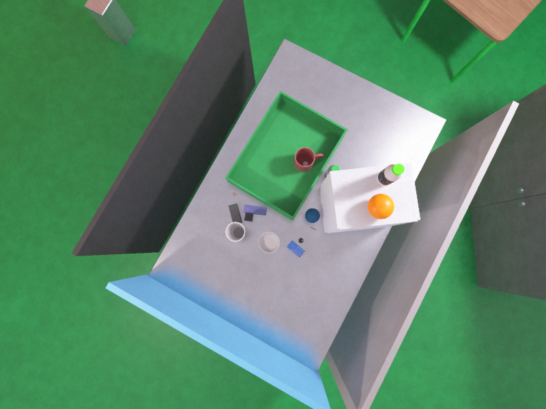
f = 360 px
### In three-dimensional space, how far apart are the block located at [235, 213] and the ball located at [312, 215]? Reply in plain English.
It comes to 0.29 m.

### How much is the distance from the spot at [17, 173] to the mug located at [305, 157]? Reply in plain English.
Best guess: 1.75 m.

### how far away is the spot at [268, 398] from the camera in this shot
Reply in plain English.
Roughly 1.94 m.

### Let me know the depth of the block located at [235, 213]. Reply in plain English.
I'd estimate 1.38 m.

